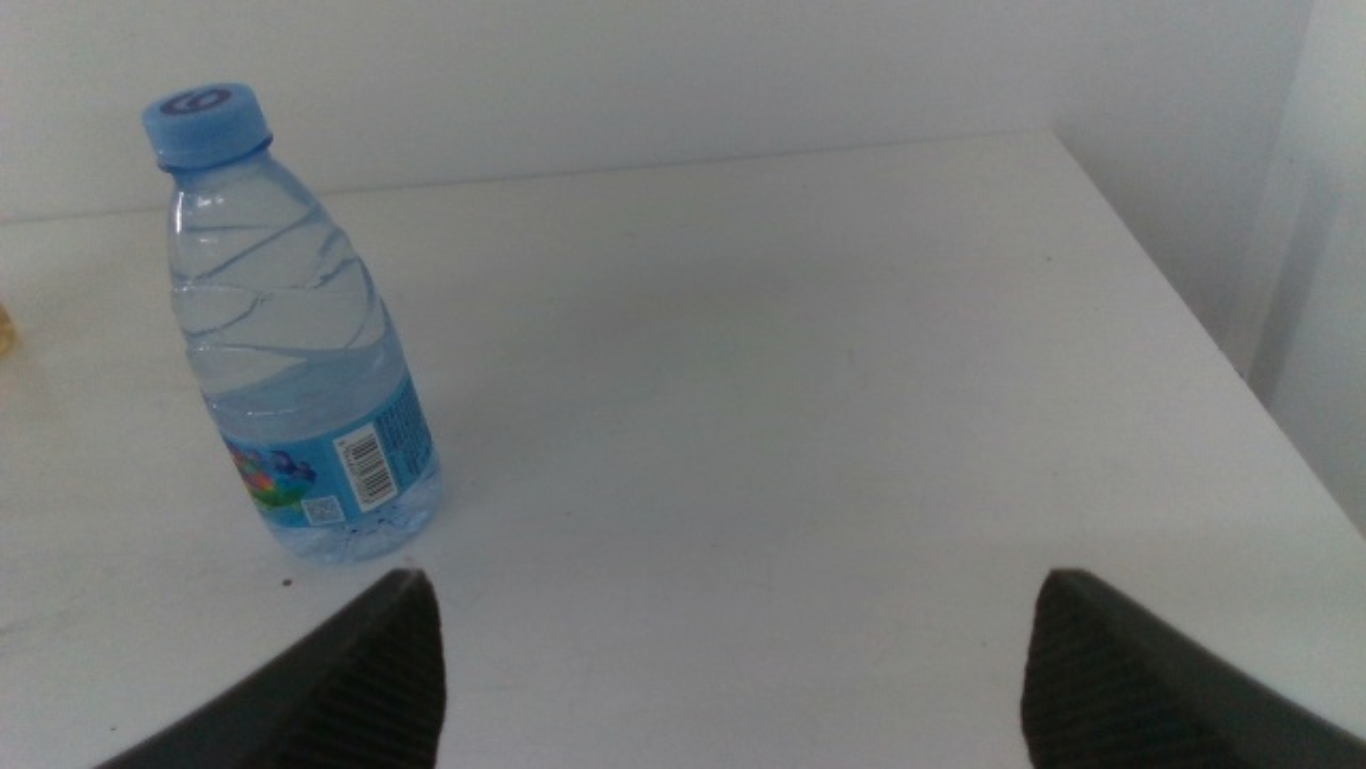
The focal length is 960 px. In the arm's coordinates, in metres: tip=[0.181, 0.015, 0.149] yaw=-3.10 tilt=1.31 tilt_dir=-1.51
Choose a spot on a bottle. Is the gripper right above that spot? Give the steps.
Bottle: at (291, 338)
Where the gripper would land: below the image
Gap right in the image ≈ -0.135 m
Gap up in the image ≈ 0.177 m
Image right, in the arm's axes = (cos(yaw), sin(yaw)) = (cos(-3.10), sin(-3.10)) = (-0.999, -0.042)
Image up, in the arm's axes = (-sin(yaw), cos(yaw)) = (0.042, -0.999)
Move = gap right · image right + gap up · image up = -0.135 · (-0.999, -0.042) + 0.177 · (0.042, -0.999) = (0.142, -0.171) m
Target = tip + move = (0.181, 0.015) + (0.142, -0.171) = (0.323, -0.156) m
Length of the move = √(0.142² + (-0.171)²) = 0.222 m
Lined up (within 0.02 m)? 0.222 ≥ 0.02, so no
